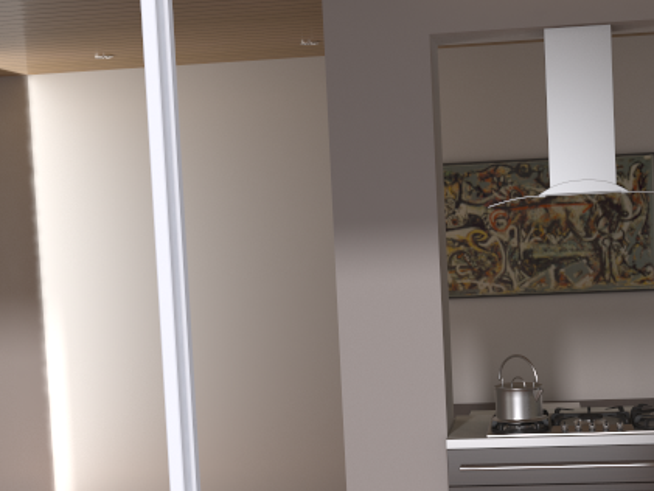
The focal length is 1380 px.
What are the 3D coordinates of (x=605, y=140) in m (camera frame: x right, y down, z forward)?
(1.05, -0.39, 5.19)

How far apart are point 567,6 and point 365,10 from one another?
0.75 meters

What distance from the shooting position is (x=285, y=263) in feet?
27.3

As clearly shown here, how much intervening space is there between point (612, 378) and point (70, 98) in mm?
3672

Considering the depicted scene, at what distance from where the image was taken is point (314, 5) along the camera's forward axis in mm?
6190

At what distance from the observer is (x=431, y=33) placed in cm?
520

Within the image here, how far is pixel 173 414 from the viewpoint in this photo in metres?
1.87

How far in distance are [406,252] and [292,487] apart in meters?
3.47

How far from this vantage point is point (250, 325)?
8.36 m

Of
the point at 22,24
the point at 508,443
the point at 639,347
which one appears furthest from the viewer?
the point at 639,347

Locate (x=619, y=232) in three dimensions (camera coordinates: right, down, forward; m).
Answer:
(1.70, -0.08, 7.98)

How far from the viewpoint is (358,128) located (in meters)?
5.26

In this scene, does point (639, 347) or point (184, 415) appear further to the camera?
point (639, 347)

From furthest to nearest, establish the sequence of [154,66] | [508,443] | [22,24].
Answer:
[22,24] > [508,443] > [154,66]

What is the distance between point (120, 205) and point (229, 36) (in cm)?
174

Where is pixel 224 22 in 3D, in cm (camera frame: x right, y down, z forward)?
(-48, -105, 661)

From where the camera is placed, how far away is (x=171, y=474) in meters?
1.87

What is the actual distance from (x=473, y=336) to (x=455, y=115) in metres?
1.31

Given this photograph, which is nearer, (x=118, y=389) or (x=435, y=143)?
(x=435, y=143)

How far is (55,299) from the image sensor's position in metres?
8.54

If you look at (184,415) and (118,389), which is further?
(118,389)

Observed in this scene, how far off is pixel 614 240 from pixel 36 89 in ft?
11.8

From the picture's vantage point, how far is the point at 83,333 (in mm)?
8523
